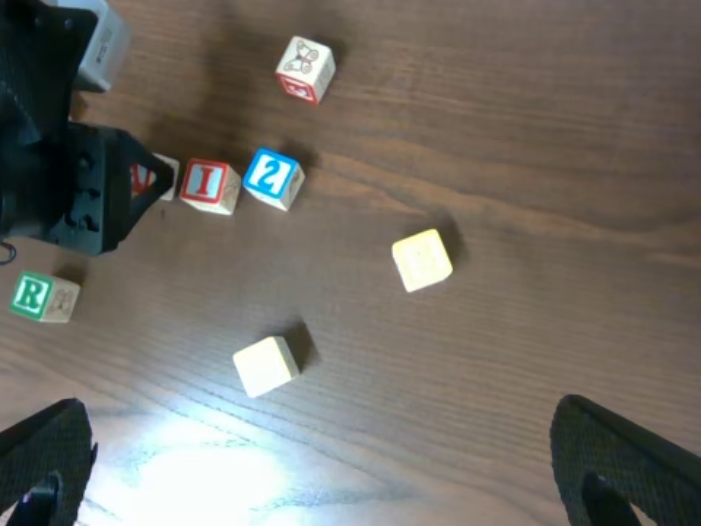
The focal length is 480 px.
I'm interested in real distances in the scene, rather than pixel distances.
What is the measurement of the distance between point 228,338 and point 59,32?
20.9 cm

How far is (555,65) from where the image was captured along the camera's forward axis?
0.341m

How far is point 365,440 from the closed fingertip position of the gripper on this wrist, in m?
0.235

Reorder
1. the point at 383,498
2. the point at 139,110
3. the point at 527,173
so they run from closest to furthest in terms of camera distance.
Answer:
the point at 383,498
the point at 527,173
the point at 139,110

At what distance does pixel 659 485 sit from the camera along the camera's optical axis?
68mm

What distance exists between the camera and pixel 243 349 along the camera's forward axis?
29.9cm

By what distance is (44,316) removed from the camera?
1.045ft

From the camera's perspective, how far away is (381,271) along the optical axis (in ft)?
1.081

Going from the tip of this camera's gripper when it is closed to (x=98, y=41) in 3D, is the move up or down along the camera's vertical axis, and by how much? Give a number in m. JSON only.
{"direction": "up", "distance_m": 0.148}

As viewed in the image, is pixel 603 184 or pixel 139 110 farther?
pixel 139 110

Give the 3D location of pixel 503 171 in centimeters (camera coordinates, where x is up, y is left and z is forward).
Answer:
(6.3, -10.4, 33.3)

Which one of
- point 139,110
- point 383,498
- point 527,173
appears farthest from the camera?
point 139,110

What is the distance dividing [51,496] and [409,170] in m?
0.295

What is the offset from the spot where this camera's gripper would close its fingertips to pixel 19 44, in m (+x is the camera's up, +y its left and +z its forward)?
(0.127, 0.133, 0.094)

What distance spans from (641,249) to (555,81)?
127 millimetres

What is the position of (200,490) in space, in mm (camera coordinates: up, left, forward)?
(-156, 103, 318)

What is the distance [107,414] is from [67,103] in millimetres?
222

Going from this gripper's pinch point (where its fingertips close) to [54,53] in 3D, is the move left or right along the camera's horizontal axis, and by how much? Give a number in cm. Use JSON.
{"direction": "left", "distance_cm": 13.3}

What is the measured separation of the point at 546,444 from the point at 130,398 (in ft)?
0.929

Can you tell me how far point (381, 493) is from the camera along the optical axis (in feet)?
1.010

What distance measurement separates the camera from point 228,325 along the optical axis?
0.334 m

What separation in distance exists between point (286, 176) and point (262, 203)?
4.1 cm

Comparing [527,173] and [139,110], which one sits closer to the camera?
[527,173]

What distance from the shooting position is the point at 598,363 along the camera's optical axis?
1.012 feet

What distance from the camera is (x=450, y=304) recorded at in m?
0.322

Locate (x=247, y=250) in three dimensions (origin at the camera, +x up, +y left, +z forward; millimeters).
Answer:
(9, 75, 341)
